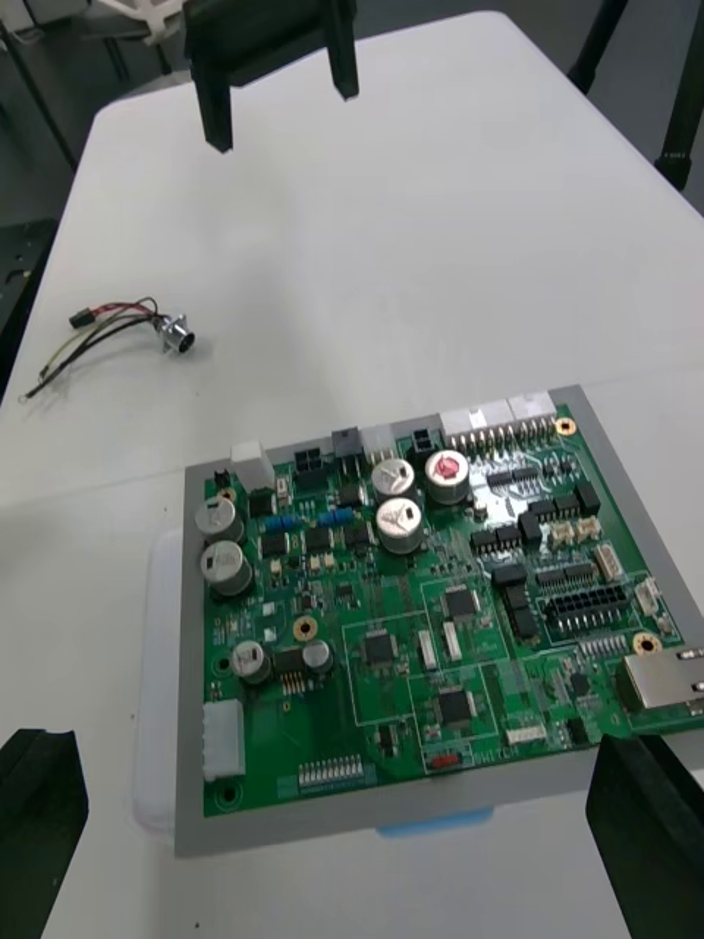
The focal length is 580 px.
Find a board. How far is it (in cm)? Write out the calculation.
Location: (436, 656)
Edges: (204, 644), (644, 565)
Size in pixels = √((644 - 204)² + (644 - 565)²) = 447 px
Real size ≈ 16.9 cm
Depth = focal length × real size / size in pixels = 580 × 16.9 / 447 = 21.9 cm
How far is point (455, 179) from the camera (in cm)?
67.4
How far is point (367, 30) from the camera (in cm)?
321.1
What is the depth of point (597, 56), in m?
1.051
